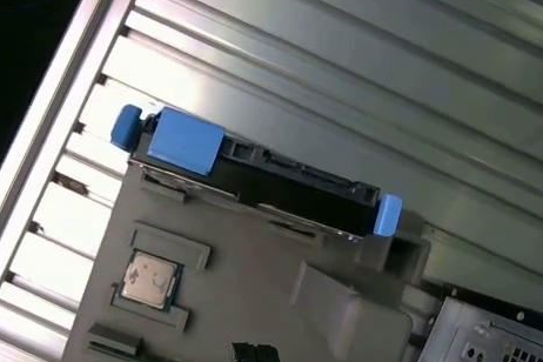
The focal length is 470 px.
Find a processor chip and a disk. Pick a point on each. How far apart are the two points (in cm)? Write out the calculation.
Processor chip: at (152, 277), depth ≈ 32.3 cm
Disk: at (300, 187), depth ≈ 18.8 cm
Offset in the image plane ≈ 10.2 cm
Depth offset = 32.3 - 18.8 = 13.5 cm
Distance = √(offset in the image plane² + depth offset²) = √(10.2² + 13.5²) = 16.9 cm
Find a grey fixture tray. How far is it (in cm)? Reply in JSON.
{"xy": [235, 299], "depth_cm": 33.2}
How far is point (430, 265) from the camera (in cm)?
34.6
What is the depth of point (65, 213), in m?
0.339
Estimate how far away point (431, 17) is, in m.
0.352
